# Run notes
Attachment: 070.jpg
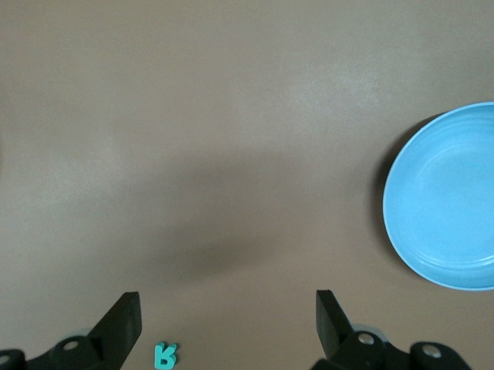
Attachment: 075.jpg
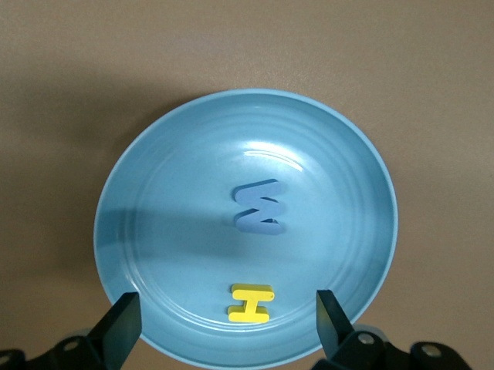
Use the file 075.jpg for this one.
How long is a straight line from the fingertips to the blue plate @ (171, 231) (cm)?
6.5 cm
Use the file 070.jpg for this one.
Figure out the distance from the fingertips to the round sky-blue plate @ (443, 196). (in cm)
28.1 cm
